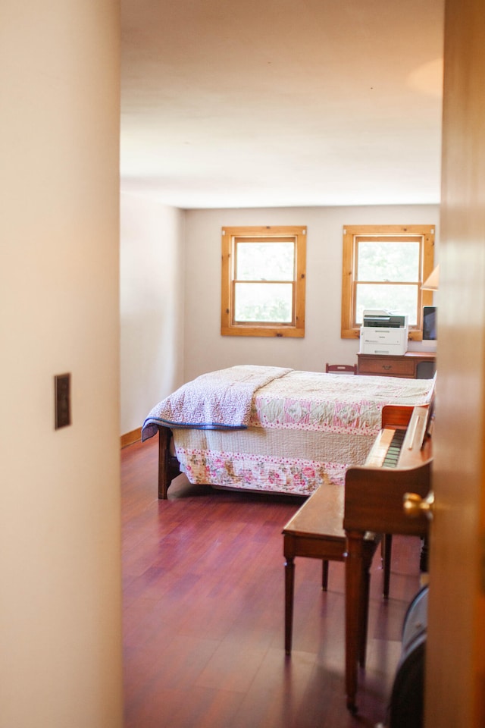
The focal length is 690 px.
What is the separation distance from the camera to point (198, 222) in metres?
7.98

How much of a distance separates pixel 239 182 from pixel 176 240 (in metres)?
1.96

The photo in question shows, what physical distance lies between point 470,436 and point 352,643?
1.61 meters

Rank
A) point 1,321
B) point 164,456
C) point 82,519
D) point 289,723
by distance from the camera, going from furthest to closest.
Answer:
point 164,456 > point 289,723 > point 82,519 > point 1,321

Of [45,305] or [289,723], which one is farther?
[289,723]

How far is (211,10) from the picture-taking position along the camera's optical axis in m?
2.41

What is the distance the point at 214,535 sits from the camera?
4164 millimetres

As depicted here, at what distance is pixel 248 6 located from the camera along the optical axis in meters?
2.37

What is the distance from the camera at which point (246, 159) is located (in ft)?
16.4

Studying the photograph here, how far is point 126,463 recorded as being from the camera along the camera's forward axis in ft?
19.5

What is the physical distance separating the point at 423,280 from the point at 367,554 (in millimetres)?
5396

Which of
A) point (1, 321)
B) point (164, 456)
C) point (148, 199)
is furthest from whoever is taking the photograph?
point (148, 199)

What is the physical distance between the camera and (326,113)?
372 cm

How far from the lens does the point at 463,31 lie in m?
1.18

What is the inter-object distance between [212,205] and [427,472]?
5970 millimetres

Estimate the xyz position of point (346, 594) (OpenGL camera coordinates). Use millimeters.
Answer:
(361, -800, -2404)

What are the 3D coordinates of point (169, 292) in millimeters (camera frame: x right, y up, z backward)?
(-808, 791, -7660)

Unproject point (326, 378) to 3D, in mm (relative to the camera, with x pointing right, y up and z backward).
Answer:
(688, -120, -5645)

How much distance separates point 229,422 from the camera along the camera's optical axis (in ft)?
15.5

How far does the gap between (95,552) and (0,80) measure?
1.15 m

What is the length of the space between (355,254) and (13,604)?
21.4 ft

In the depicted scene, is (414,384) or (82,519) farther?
(414,384)
